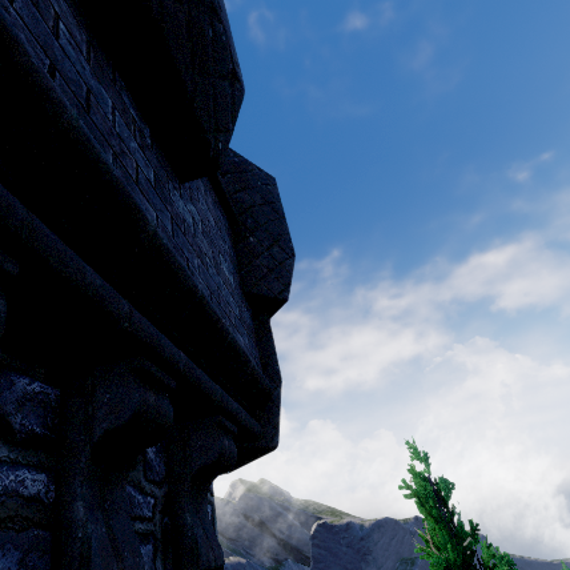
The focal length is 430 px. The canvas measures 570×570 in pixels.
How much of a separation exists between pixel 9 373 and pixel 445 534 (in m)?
6.29

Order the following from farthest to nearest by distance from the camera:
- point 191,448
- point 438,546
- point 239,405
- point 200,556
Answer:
1. point 438,546
2. point 239,405
3. point 191,448
4. point 200,556

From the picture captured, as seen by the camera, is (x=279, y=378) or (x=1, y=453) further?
(x=279, y=378)

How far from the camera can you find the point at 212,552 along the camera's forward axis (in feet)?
7.34

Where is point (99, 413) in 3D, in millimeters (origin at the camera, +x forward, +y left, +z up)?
(1584, 736, -511)

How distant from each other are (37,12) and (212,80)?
3.86 feet

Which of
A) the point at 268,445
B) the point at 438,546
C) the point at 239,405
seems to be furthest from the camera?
the point at 438,546

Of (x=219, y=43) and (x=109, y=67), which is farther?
(x=219, y=43)

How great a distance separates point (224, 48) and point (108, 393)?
2.10 meters

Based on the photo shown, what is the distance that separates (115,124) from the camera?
1846 millimetres

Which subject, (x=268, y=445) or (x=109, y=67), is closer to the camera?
(x=109, y=67)

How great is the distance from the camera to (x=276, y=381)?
3.79 meters

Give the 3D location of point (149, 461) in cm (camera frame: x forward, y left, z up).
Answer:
(223, 76, -99)

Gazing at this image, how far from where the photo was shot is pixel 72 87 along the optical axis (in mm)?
1528

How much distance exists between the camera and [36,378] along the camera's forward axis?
1556 mm

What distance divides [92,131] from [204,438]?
1743 mm

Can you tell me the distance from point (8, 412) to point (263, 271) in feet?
9.65

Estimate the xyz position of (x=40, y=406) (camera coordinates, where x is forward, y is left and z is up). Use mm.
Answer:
(1528, 942, -471)

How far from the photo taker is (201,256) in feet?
8.91

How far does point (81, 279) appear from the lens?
1.32m

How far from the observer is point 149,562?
1920 mm

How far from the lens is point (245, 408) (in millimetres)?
3249

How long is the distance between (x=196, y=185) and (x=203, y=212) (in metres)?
0.20
